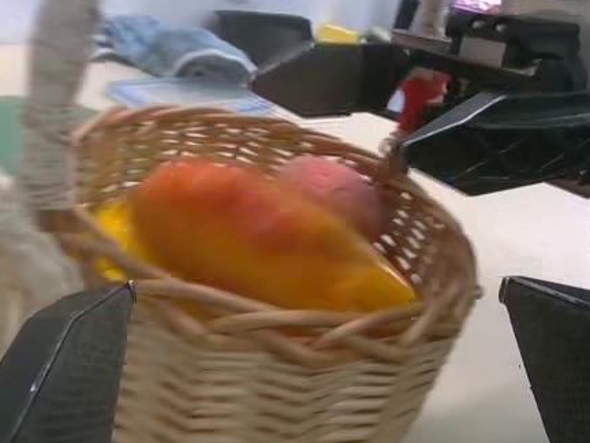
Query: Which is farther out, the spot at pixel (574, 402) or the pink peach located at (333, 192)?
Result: Comparing the pink peach located at (333, 192) and the spot at pixel (574, 402), the more distant object is the pink peach located at (333, 192).
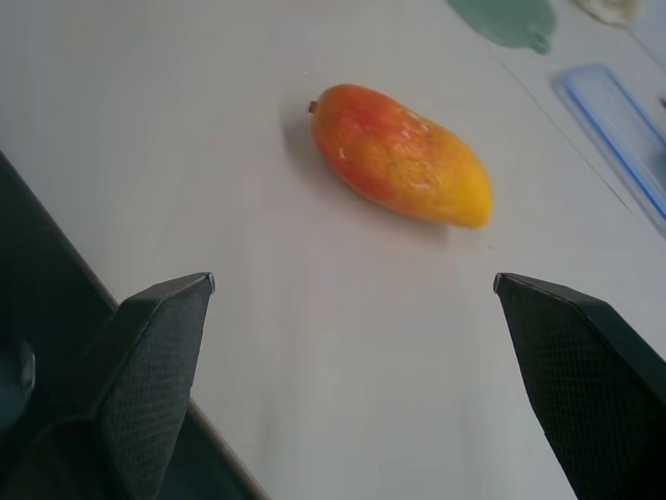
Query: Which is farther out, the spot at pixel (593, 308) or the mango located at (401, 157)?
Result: Comparing the mango located at (401, 157) and the spot at pixel (593, 308), the more distant object is the mango located at (401, 157).
